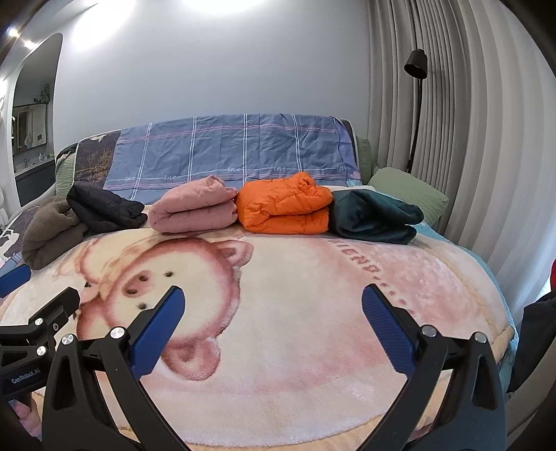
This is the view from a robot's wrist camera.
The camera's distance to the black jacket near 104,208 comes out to forty-nine centimetres.
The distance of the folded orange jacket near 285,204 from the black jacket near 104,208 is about fifty-three centimetres.
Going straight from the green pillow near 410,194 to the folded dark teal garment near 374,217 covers fifty-nine centimetres.
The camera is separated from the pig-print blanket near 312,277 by thirty-six centimetres.
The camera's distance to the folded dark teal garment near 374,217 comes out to forty-nine centimetres.
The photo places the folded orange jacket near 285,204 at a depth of forty-nine centimetres.
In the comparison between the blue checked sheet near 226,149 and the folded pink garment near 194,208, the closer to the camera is the folded pink garment.
